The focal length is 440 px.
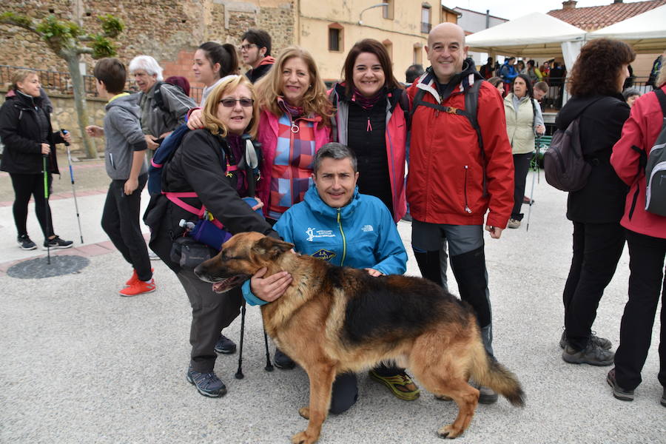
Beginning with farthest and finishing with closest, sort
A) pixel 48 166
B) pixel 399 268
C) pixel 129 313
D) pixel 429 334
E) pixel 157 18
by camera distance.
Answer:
1. pixel 157 18
2. pixel 48 166
3. pixel 129 313
4. pixel 399 268
5. pixel 429 334

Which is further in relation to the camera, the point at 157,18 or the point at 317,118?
the point at 157,18

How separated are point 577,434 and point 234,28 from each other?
2893 centimetres

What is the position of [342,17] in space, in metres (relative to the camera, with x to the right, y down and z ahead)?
(0.77, -15.77, 33.62)

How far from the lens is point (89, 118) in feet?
52.2

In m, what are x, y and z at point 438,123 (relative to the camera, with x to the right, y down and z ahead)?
(0.72, -0.67, 2.96)

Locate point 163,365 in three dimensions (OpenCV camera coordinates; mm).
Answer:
(-1301, 1103, 3342)

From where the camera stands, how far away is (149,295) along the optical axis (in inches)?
181

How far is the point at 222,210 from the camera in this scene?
2.62 m

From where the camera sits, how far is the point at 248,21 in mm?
27406

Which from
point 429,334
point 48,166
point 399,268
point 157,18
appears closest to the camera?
point 429,334

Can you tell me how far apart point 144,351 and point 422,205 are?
249 centimetres

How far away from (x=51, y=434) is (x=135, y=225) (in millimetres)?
2245

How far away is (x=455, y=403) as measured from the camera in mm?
2896

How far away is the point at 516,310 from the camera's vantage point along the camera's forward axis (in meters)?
4.27

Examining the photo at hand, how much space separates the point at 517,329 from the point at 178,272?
9.57ft

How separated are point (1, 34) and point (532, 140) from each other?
21.7m

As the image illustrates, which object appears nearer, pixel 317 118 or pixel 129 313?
pixel 317 118

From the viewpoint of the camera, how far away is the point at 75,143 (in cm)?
1499

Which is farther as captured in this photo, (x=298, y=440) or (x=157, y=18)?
(x=157, y=18)

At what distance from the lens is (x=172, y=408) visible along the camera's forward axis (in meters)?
2.83

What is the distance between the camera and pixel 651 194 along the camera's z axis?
2508 mm

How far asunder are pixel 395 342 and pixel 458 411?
0.73 meters
